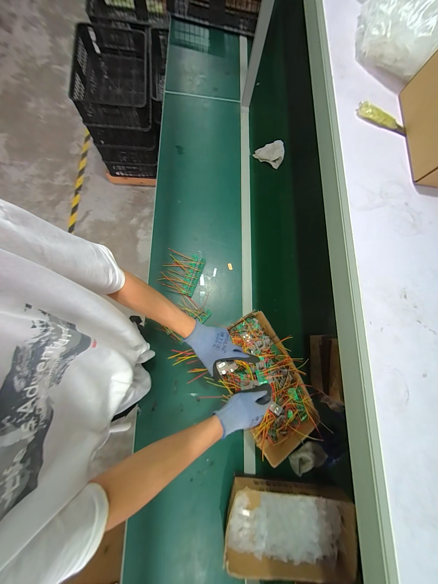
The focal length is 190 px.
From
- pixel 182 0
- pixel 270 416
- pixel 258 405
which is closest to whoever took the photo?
pixel 258 405

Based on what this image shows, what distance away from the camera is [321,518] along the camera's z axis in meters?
0.65

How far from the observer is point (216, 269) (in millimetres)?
821

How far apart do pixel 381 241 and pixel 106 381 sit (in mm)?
564

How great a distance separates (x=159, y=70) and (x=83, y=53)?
18.37 inches

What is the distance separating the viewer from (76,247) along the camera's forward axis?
0.31m

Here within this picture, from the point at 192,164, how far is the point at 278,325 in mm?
887

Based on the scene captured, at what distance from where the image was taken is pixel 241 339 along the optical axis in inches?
24.92

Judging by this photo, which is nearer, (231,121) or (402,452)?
(402,452)

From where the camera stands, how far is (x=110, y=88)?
1230mm

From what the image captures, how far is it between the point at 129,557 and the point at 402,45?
1512 millimetres

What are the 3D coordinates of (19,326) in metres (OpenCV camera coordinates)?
(-0.221, 0.039, 0.207)

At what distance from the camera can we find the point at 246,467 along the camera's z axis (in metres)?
0.68

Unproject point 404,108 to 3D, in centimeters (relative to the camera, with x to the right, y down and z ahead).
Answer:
(35.1, -34.6, 35.3)

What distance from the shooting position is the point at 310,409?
2.059 ft

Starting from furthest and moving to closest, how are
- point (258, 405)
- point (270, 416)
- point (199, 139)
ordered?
point (199, 139) → point (270, 416) → point (258, 405)

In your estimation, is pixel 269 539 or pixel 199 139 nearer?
pixel 269 539

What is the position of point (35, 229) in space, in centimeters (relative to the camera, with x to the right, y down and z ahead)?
(-24.5, -8.4, 24.9)

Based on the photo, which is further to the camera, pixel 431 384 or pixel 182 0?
pixel 182 0

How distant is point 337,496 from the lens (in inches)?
24.94

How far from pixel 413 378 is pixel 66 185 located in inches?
90.45

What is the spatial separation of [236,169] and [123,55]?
1.35 m

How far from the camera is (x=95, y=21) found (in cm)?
119.5
